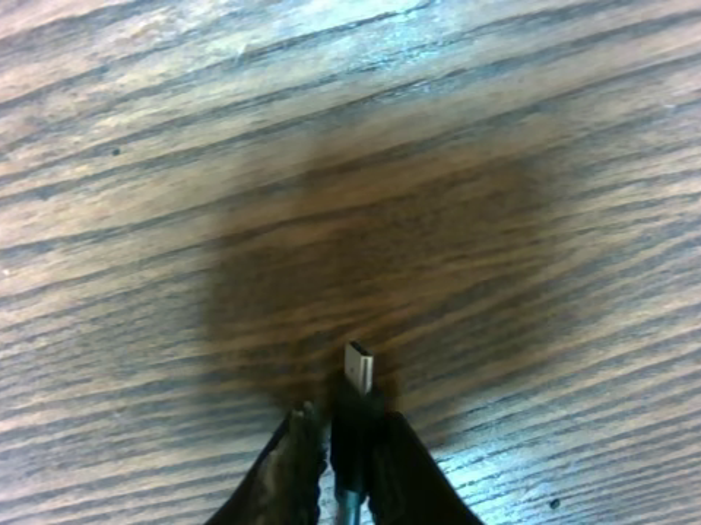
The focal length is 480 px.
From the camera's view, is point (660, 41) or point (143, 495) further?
point (143, 495)

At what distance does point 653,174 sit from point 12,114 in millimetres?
117

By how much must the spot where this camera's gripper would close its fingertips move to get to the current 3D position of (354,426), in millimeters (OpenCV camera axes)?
(0, -2, -1)

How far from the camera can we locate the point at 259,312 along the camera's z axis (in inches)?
3.68

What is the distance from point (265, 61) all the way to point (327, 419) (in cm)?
7.0

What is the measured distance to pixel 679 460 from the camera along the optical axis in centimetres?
9.6

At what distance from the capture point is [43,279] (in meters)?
0.095

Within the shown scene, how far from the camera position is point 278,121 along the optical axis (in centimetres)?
8.5

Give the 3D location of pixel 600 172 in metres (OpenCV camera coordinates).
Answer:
(0.045, -0.016, 0.084)

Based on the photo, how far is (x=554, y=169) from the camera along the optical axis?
0.275ft

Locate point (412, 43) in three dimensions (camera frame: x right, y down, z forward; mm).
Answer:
(11, -37, 80)

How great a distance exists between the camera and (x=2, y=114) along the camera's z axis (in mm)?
87

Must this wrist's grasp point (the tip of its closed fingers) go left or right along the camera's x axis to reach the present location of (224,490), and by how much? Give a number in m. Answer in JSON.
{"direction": "left", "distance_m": 0.029}

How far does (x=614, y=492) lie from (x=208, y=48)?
0.391 feet

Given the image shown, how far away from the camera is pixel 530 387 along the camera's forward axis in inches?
3.74

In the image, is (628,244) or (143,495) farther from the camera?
(143,495)

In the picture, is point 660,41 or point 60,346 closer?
point 660,41

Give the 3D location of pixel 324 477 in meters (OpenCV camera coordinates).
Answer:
(-0.005, 0.046, 0.101)

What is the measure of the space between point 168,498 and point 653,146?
123 millimetres

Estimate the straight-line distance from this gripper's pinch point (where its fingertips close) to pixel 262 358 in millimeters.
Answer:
24

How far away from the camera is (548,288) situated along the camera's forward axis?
89 millimetres

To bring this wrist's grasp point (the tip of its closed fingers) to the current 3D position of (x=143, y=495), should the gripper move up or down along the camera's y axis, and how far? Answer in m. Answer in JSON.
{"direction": "down", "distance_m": 0.018}

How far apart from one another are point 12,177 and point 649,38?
117 mm

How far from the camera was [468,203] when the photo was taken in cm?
8.6
